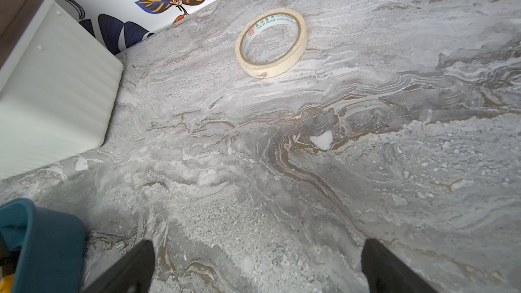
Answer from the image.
Prompt: From the camera's view, does the dark teal storage box @ x=48, y=232 sit to the right or to the left of the tape roll?
Response: left

Prompt: Vertically in the frame, which direction is the dark teal storage box @ x=48, y=232 from the tape roll: down or up?
Response: down

Prompt: In the direction the gripper is pointing, would moving 20 cm leave the fingertips short of the dark teal storage box @ x=48, y=232?
Response: no

Prompt: moving the gripper 50 cm forward: do the fingertips end up short of the tape roll?
Response: no

